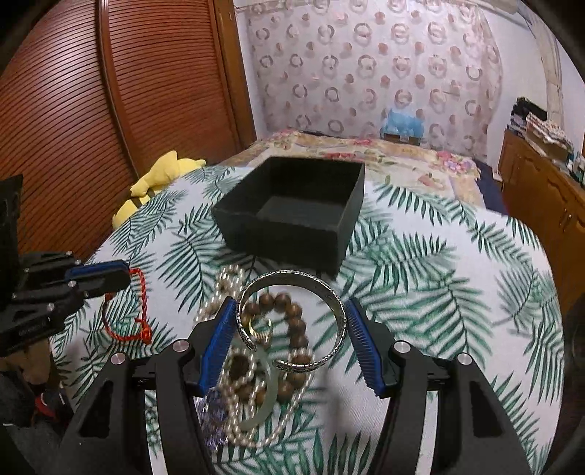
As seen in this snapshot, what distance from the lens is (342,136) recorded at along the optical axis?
1.924m

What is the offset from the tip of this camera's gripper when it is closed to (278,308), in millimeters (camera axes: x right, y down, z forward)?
(-12, 16, 58)

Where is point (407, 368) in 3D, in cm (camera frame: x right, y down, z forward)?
(4.0, 4.2, 6.1)

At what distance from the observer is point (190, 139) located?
100.5cm

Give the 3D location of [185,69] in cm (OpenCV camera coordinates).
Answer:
(-54.4, -90.9, 78.9)

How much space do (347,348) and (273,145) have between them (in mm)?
1315

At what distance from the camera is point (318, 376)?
142 millimetres

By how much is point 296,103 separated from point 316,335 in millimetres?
2234

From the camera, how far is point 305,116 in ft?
6.325

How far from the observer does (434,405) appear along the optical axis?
0.344 ft

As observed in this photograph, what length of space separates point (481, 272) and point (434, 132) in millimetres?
1933

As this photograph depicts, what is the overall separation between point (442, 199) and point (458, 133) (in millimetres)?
1840

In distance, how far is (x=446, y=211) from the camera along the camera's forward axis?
24.3cm

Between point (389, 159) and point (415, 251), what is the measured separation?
1.032 metres

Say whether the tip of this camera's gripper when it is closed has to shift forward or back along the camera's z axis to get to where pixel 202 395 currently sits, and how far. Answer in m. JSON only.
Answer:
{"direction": "back", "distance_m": 0.069}

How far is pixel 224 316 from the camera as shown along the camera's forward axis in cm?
9.9

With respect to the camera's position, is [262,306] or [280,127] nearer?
[262,306]

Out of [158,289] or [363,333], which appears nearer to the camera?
[363,333]

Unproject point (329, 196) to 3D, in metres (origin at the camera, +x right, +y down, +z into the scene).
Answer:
(0.049, -0.063, 0.279)

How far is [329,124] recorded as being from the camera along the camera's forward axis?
189.1 cm

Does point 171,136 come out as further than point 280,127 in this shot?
No

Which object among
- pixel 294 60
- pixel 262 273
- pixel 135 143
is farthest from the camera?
pixel 294 60

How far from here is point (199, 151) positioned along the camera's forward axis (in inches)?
42.72

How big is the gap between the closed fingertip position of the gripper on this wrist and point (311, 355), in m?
0.044

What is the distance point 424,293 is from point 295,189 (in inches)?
8.01

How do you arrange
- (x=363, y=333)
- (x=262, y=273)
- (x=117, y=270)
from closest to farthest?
(x=363, y=333), (x=117, y=270), (x=262, y=273)

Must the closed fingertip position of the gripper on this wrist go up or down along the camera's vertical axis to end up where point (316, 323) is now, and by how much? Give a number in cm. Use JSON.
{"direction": "down", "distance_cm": 2.6}
